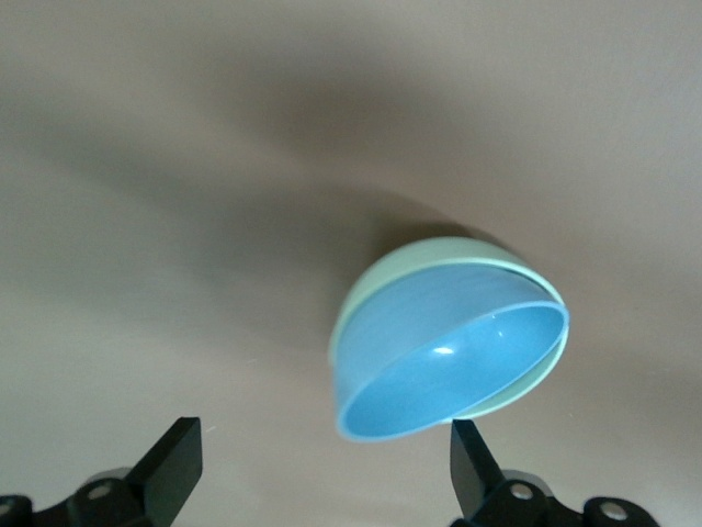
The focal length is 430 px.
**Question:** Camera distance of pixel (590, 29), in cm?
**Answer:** Approximately 19.6cm

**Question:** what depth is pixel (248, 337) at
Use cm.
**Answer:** Approximately 30.6cm

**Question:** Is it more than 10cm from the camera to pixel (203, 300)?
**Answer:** Yes

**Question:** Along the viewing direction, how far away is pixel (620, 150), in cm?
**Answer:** Approximately 23.3cm

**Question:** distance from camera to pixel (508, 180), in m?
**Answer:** Approximately 0.241m

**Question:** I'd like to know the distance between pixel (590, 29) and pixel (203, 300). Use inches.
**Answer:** Approximately 10.4in

